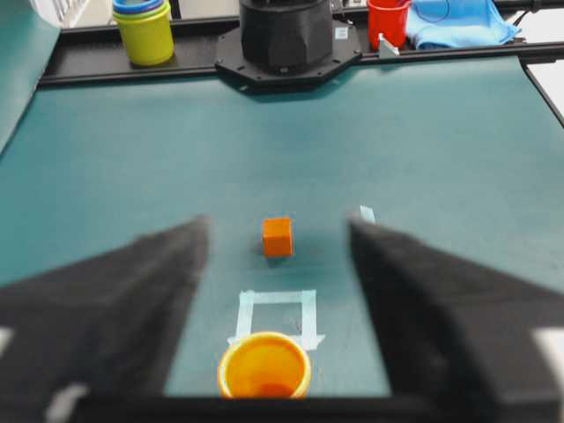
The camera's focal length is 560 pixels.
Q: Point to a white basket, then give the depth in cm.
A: not visible
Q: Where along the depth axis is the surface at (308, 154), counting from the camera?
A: about 65.6 centimeters
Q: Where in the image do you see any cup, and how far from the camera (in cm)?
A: (264, 367), 37.4 centimeters
